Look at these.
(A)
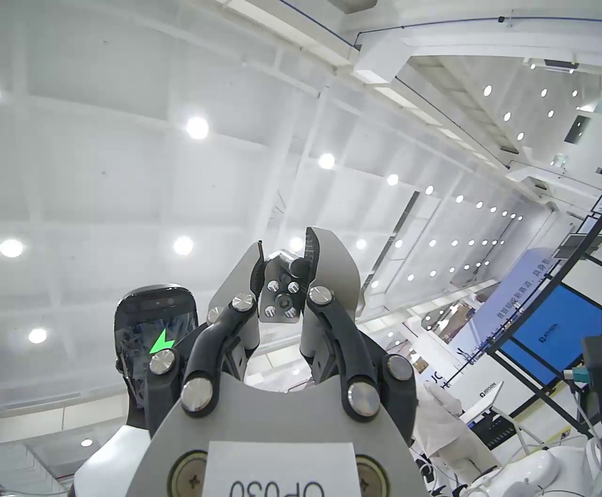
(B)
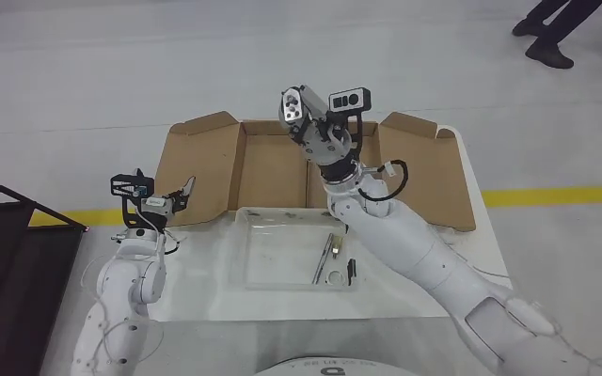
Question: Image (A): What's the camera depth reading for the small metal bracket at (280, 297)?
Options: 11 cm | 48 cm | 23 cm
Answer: 11 cm

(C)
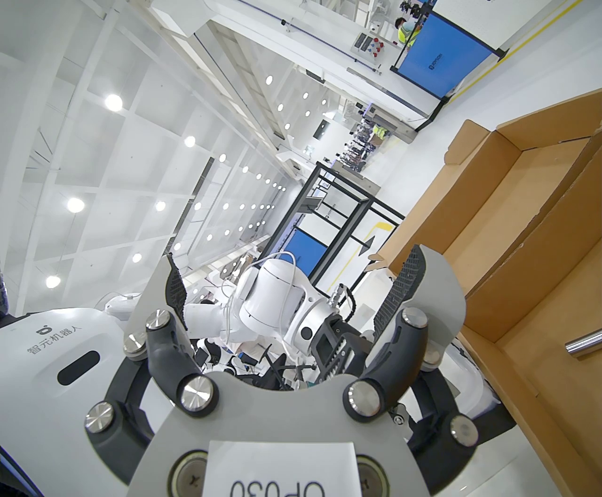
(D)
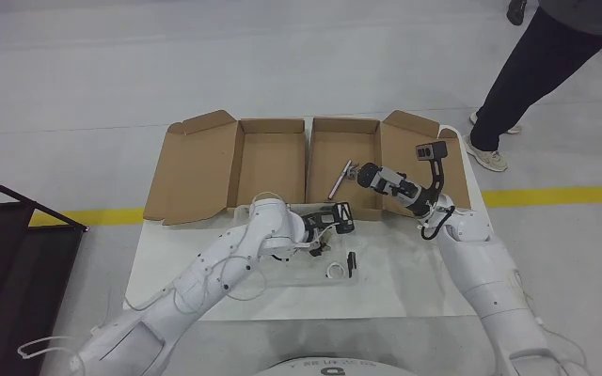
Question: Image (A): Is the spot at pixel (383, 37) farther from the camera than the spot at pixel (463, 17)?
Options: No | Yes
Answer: Yes

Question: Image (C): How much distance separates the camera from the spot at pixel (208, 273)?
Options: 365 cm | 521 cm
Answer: 521 cm

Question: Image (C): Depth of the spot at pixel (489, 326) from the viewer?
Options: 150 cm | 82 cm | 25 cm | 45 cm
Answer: 25 cm

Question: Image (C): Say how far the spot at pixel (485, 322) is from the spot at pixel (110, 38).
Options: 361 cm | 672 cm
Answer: 361 cm

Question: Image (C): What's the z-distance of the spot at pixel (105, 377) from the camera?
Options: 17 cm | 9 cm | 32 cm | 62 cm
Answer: 32 cm

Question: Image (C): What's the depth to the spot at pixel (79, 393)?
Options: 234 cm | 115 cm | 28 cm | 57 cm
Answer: 28 cm

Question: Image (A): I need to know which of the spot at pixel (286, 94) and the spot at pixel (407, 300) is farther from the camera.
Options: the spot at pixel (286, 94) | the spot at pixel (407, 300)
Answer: the spot at pixel (407, 300)

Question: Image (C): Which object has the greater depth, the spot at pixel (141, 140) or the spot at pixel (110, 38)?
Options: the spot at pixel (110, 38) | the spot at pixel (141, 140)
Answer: the spot at pixel (141, 140)

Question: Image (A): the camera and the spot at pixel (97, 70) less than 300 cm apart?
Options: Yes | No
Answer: Yes

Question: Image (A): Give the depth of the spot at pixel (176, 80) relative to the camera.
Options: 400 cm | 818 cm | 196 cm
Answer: 196 cm

